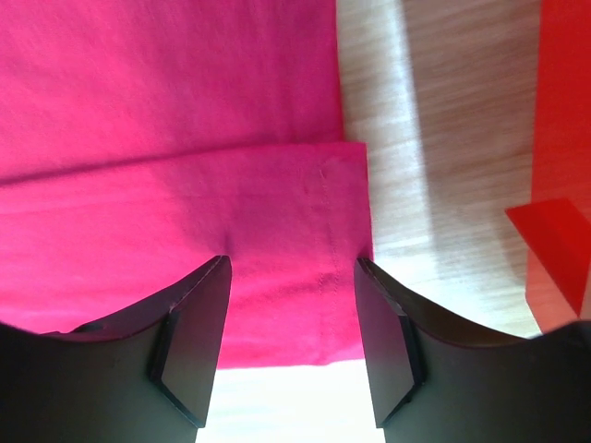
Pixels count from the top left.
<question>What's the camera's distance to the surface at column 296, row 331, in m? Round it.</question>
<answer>0.18 m</answer>
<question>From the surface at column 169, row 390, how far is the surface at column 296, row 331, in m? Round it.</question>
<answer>0.10 m</answer>
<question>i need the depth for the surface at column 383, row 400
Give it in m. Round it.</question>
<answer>0.10 m</answer>
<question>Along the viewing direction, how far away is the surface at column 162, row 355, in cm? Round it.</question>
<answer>8 cm</answer>
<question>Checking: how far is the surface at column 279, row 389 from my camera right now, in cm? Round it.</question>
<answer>22 cm</answer>
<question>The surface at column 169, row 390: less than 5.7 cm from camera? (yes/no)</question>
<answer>no</answer>
